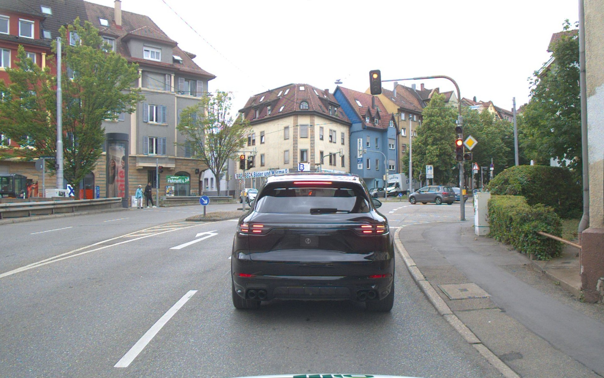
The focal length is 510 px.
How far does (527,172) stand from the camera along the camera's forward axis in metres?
15.8

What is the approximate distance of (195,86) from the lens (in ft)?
190

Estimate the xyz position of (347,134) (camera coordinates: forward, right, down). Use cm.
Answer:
(7845, 627, -760)

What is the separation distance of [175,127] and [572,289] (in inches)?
2040

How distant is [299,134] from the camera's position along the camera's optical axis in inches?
2721

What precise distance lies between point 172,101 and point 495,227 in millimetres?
47390

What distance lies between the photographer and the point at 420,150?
215 feet

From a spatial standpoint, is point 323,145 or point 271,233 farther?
point 323,145

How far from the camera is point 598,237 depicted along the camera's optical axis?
6235 mm

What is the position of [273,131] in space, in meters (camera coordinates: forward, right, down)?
(72.90, -4.81, -7.47)

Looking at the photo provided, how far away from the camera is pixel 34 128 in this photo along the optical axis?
2746 centimetres

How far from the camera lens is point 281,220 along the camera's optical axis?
5.45 metres

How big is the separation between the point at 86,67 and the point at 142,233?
15125 mm

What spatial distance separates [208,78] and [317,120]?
1823 centimetres

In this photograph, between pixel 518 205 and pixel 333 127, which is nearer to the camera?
pixel 518 205

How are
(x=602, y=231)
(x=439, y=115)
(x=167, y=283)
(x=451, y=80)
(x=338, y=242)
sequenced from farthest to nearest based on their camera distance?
(x=439, y=115) → (x=451, y=80) → (x=167, y=283) → (x=602, y=231) → (x=338, y=242)

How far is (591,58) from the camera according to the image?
641cm

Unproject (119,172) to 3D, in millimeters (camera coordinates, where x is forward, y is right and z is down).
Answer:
(33625, -12409, -836)

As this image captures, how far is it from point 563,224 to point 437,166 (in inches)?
2256

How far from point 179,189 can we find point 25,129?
1834 cm

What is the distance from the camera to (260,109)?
76.3 m

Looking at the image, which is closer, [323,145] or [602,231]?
[602,231]

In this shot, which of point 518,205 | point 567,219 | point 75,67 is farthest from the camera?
point 75,67
